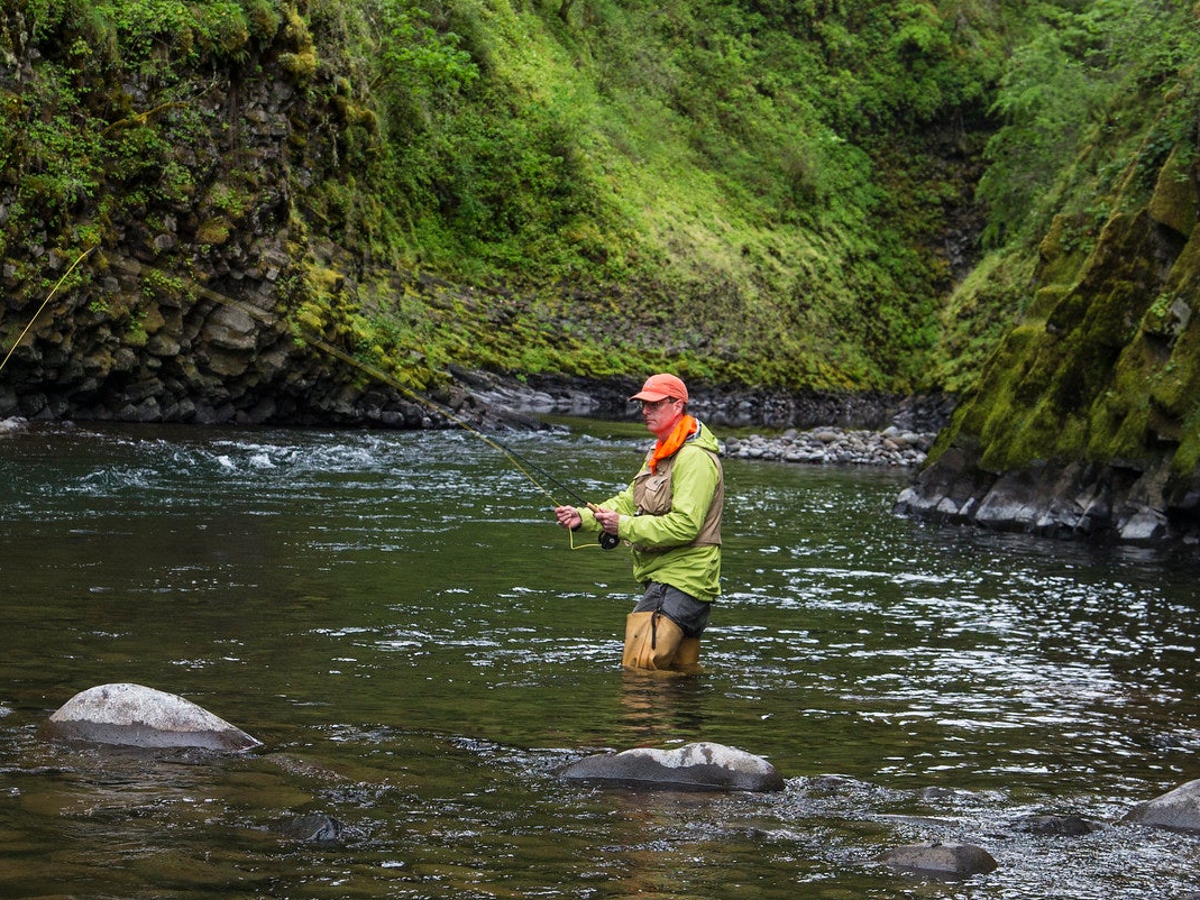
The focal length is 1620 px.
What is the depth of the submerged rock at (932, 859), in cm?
539.5
